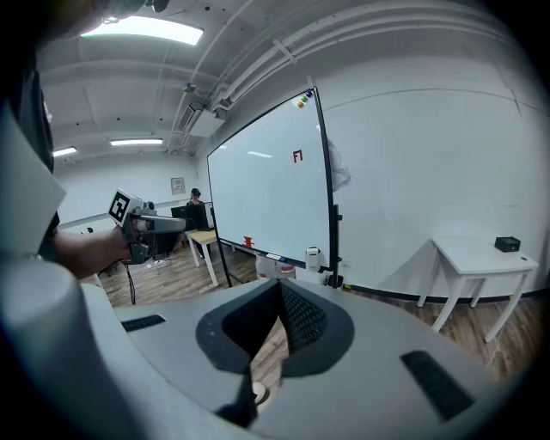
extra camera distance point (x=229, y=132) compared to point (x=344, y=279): 1.03 metres
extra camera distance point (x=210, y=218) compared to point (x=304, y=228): 1.46 metres
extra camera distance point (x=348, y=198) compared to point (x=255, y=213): 0.37 metres
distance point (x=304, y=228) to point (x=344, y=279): 1.27 metres
